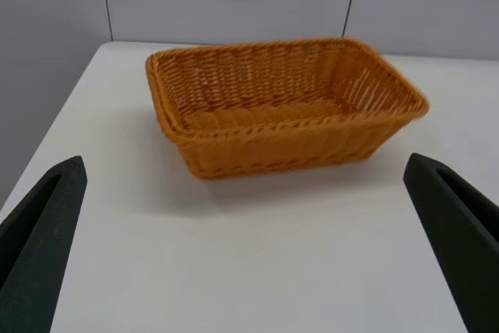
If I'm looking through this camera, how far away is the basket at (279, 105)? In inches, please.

24.0

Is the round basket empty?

The basket is empty, but it is rectangular rather than round.

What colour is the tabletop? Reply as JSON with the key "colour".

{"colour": "white"}

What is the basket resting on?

On a table

